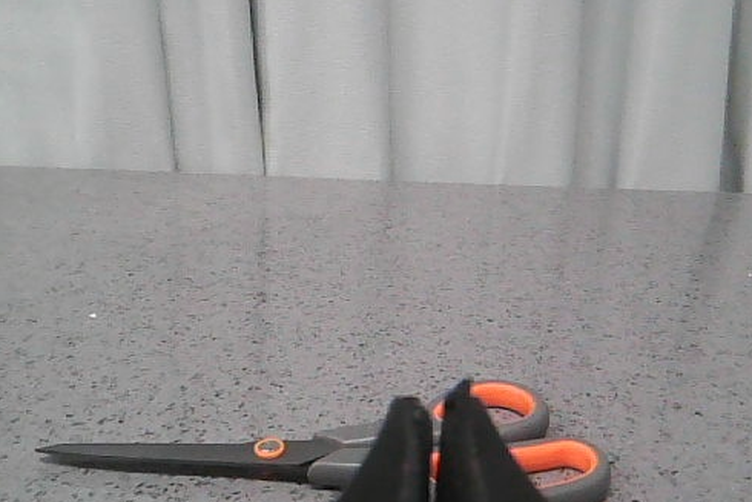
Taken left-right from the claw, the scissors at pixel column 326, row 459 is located 3.7 centimetres left.
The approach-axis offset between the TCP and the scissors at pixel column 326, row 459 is 12.3 centimetres.
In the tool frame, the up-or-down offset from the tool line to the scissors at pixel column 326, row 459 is 9.3 centimetres down.
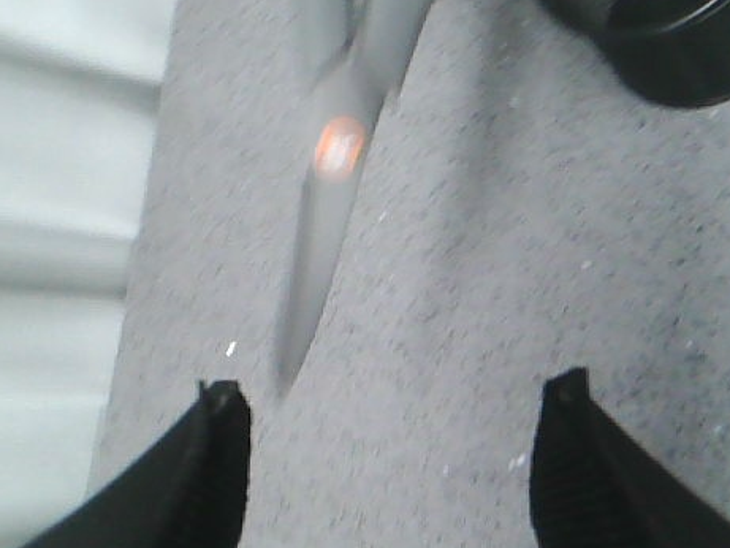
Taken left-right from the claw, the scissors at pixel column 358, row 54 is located 0.7 centimetres left.
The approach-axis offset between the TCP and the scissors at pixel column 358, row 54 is 9.7 centimetres.
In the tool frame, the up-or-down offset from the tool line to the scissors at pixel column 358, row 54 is 4.2 centimetres up.
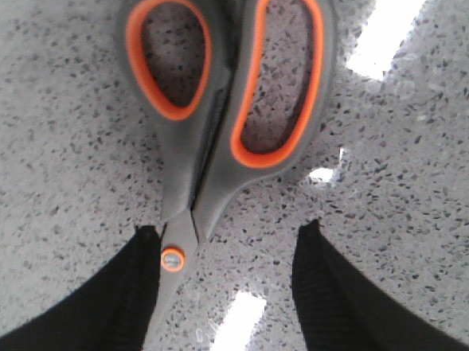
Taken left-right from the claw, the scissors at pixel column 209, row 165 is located 0.7 centimetres left.
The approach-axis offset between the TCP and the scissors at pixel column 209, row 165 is 4.3 centimetres.
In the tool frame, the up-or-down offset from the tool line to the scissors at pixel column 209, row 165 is 1.0 centimetres up.
